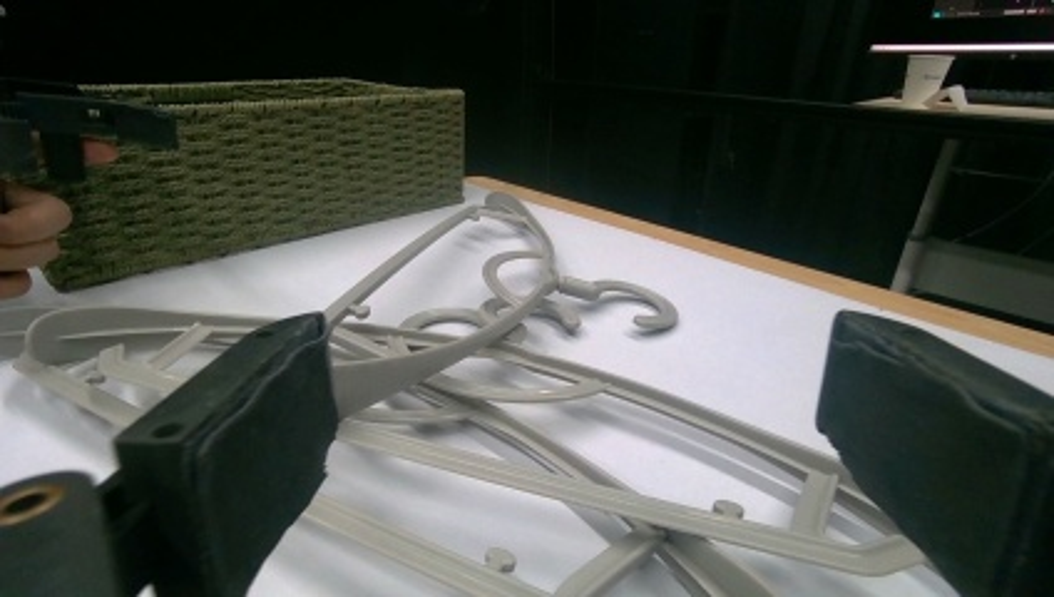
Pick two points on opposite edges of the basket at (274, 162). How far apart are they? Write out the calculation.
True size: about 35.0 cm
Edge pixels: (55, 190), (462, 139)
Size in the image = sqrt((462 - 55)^2 + (190 - 139)^2) = 410 px
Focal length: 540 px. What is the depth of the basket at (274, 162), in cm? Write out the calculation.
Depth = focal length * true size / size in the image = 540 * 35.0 / 410 = 46.1 cm
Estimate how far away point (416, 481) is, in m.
0.227
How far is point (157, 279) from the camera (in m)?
0.404
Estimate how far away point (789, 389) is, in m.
0.297
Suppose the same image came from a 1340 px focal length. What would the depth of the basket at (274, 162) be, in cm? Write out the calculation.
Depth = focal length * true size / size in the image = 1340 * 35.0 / 410 = 114.4 cm
